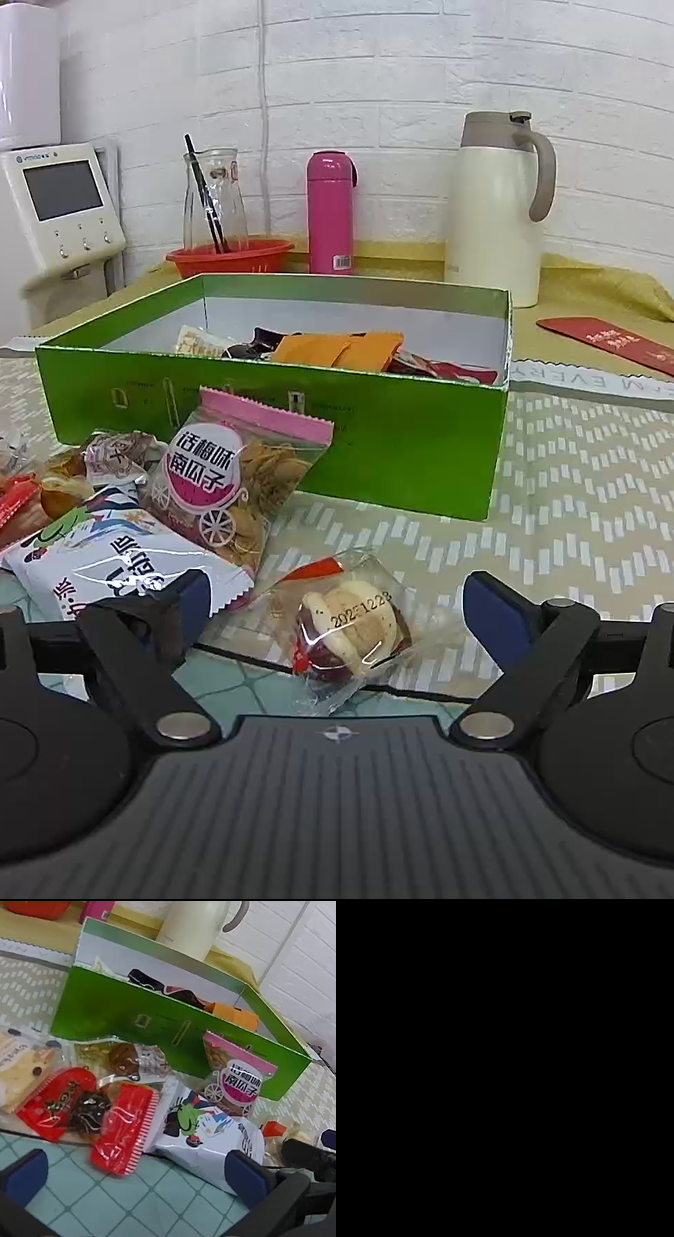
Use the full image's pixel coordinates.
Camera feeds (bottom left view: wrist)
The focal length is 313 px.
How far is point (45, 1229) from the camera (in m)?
0.064
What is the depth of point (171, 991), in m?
0.377
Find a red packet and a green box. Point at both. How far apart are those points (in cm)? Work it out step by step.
Red packet: at (124, 1130), depth: about 19.8 cm
Green box: at (153, 1017), depth: about 26.8 cm
Offset across the image: about 8.9 cm
Depth offset = 26.8 - 19.8 = 7.0 cm
Total distance = sqrt(offset across the image^2 + depth offset^2) = sqrt(8.9^2 + 7.0^2) = 11.3 cm
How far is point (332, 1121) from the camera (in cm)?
40.1
